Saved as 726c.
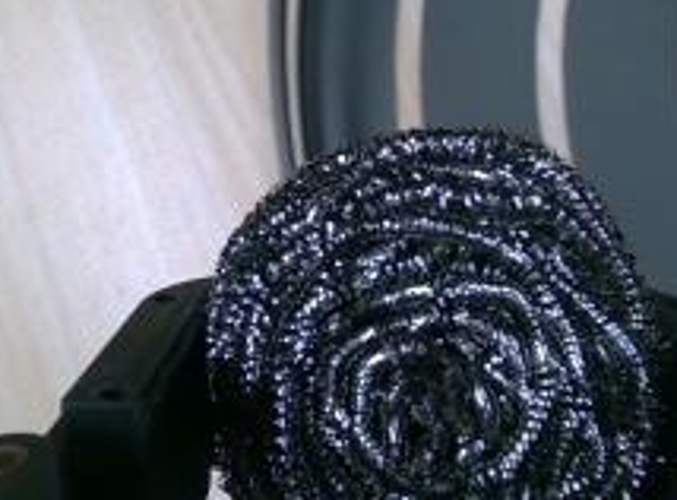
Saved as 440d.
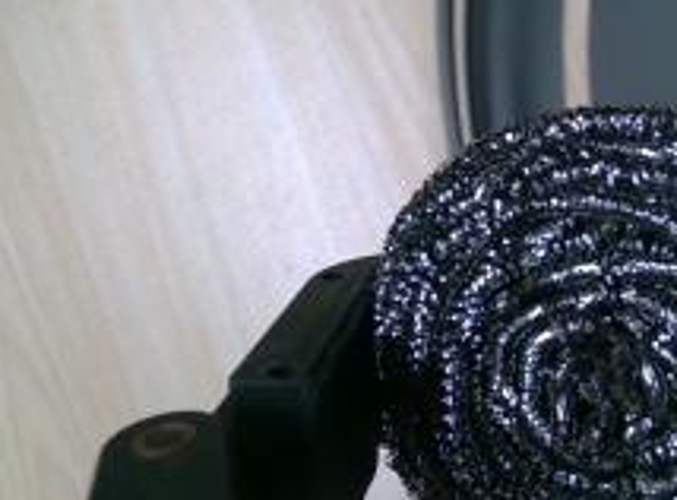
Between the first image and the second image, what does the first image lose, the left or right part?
Left.
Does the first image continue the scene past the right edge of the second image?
Yes.
